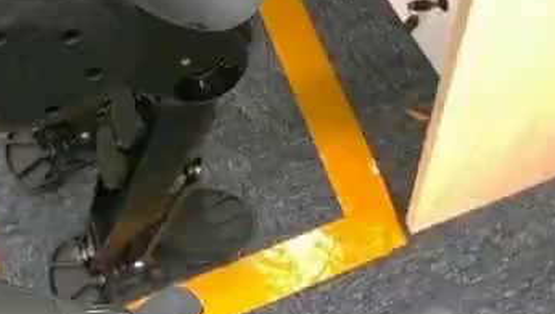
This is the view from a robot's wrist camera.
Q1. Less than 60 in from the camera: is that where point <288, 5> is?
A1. yep

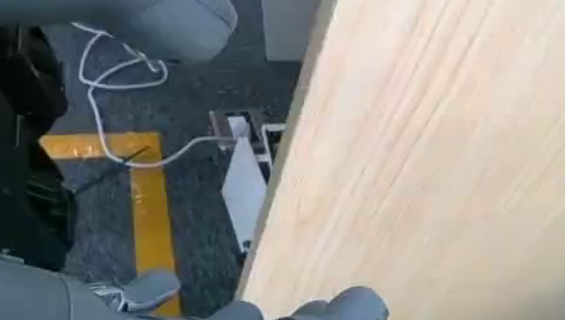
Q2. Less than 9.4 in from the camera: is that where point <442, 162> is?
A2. nope

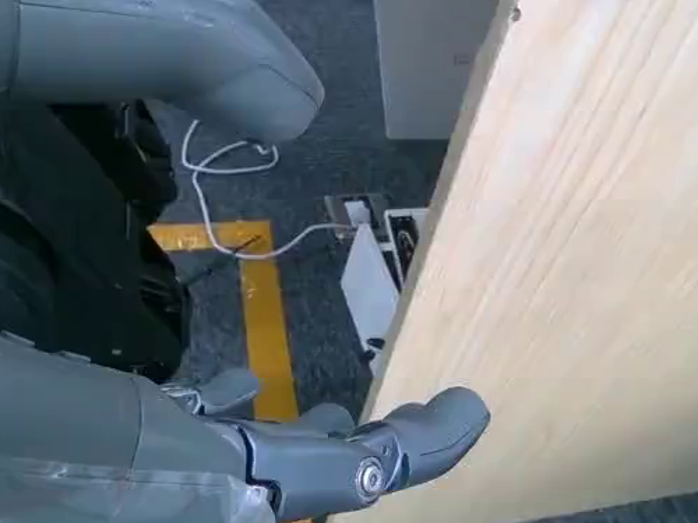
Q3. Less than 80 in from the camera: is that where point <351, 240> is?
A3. yep

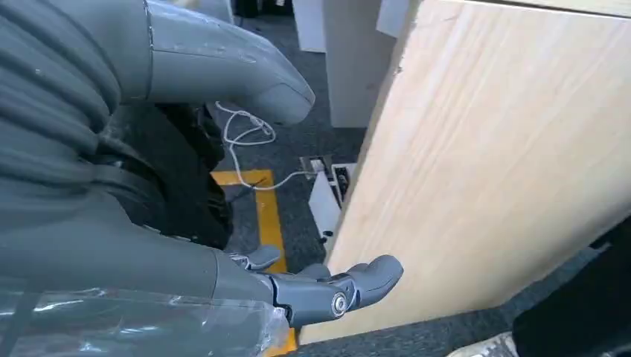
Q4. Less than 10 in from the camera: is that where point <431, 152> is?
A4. nope

